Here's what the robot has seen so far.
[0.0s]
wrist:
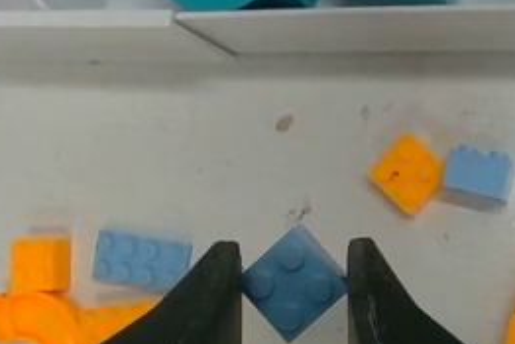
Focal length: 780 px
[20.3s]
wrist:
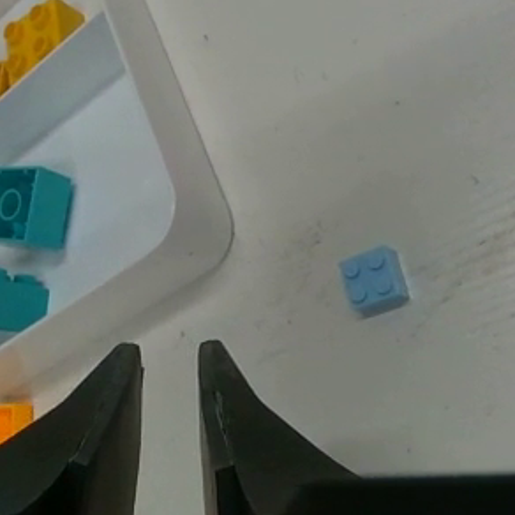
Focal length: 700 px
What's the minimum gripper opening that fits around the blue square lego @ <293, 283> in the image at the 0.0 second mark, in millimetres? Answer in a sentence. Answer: A grasp on the blue square lego @ <293, 283> in the image at the 0.0 second mark requires a jaw opening of about 18 millimeters.
